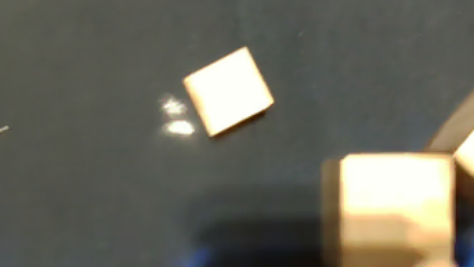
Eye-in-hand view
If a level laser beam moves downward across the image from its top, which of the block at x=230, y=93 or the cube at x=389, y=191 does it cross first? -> The block.
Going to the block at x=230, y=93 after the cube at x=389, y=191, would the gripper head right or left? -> Left.
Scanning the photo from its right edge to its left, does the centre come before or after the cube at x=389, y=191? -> After.
